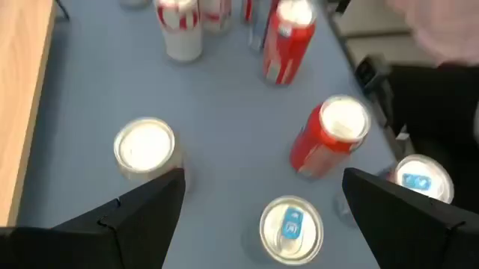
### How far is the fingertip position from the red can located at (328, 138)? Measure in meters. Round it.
0.16 meters.

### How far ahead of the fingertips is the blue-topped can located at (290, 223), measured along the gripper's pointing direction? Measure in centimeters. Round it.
5 centimeters.

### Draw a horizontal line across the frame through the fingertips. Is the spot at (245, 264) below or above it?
Below.

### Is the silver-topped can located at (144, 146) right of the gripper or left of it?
Left.

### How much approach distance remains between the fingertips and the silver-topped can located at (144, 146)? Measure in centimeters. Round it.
11 centimeters.

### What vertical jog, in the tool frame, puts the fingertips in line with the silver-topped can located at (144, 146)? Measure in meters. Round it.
Down 0.03 meters.

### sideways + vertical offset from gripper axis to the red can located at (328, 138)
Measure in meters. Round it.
Right 0.08 meters, down 0.03 meters.

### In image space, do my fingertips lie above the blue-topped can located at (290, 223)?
Yes.

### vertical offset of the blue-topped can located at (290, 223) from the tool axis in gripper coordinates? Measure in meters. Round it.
Down 0.07 meters.

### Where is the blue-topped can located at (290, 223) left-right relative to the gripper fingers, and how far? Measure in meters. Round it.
Right 0.03 meters.

